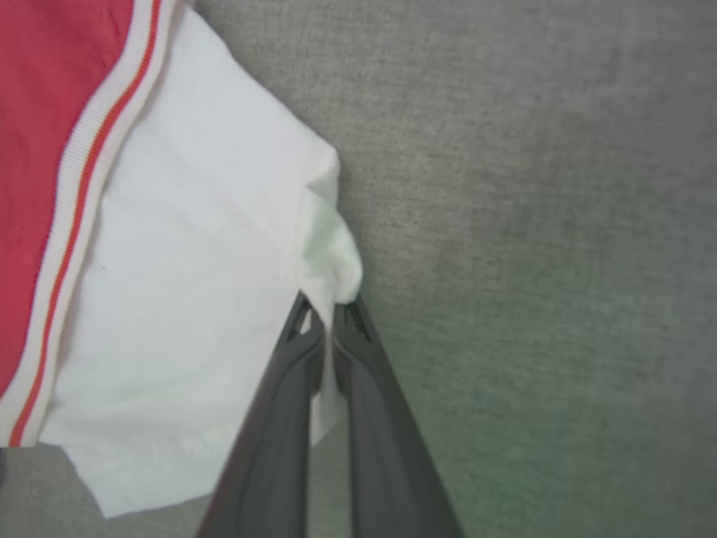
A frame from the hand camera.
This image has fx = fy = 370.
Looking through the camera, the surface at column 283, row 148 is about 103 mm away.
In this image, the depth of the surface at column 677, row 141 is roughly 93 mm.
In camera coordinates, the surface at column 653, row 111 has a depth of 93 mm.
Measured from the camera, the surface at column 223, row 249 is 112 mm away.
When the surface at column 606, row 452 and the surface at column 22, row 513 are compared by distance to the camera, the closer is the surface at column 606, row 452.
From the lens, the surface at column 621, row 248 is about 95 mm away.
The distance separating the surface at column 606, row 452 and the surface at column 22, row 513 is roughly 215 mm.
